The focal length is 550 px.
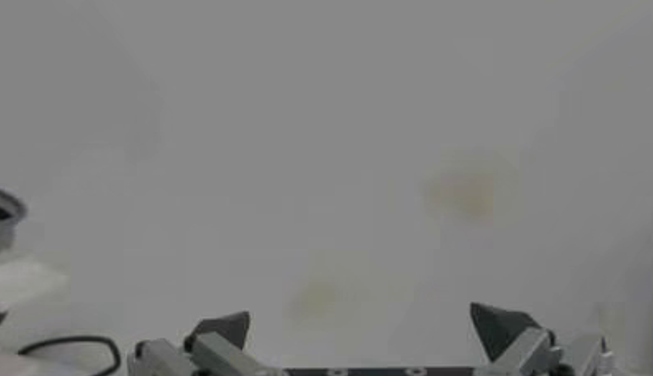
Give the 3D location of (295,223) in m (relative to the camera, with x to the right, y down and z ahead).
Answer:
(-0.037, 0.044, 0.675)

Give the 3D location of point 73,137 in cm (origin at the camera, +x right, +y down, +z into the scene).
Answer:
(-31.0, -6.2, 67.3)

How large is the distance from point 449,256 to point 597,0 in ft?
1.256

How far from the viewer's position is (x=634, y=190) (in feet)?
2.307

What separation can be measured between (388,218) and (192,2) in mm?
359

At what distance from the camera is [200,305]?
26.36 inches

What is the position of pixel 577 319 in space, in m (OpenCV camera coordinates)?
(0.331, 0.172, 0.702)

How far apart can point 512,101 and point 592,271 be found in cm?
24.7

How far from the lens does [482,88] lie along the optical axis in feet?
2.247

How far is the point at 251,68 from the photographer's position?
67.2 centimetres

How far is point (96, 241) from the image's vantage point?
66.4cm

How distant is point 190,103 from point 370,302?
33.3cm

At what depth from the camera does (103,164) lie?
67.4 cm

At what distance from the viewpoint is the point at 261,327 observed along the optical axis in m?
0.673

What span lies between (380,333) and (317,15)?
0.404 metres

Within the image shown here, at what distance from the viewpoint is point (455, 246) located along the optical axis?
2.254 feet

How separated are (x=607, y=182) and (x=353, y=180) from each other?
335 mm

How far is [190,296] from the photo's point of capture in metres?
0.669
